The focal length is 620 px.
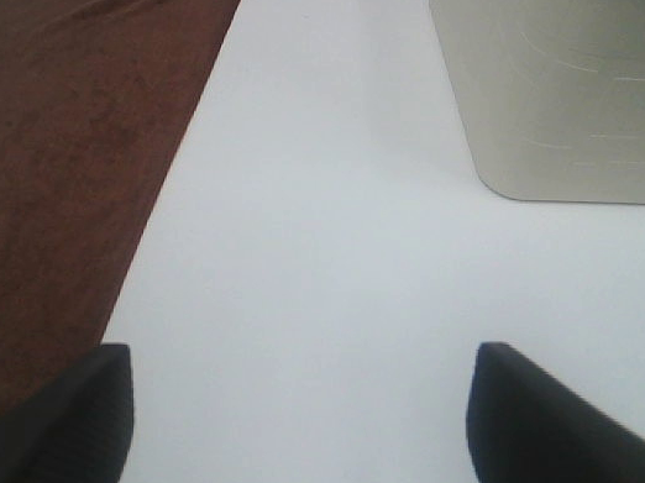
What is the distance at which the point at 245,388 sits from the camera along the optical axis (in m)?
0.366

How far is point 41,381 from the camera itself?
35.1 centimetres

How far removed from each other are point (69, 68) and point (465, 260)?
366 mm

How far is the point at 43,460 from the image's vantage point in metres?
0.081

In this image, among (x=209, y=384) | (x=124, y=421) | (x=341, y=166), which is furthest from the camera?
(x=341, y=166)

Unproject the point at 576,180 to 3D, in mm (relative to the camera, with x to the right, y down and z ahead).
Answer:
(185, -44, 459)

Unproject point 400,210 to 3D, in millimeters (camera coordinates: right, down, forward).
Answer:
(59, -23, 464)

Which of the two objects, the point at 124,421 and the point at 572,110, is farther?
the point at 572,110

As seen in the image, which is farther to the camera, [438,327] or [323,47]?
[323,47]

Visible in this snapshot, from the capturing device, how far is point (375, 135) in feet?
1.693

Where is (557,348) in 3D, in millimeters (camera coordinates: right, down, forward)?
(149, 68, 401)

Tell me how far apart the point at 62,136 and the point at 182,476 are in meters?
0.282

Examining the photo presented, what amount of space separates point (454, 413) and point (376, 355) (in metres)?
0.056

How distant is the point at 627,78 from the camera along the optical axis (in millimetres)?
381

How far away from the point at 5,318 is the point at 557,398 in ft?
1.177

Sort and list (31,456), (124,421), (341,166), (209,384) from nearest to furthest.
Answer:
(31,456)
(124,421)
(209,384)
(341,166)

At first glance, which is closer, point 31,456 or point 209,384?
point 31,456

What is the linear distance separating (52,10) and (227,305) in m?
0.366

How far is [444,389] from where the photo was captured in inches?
14.79

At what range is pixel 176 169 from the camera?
46.9 centimetres

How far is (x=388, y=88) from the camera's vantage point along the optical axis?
558mm

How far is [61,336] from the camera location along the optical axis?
0.370 m

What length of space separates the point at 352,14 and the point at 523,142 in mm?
274
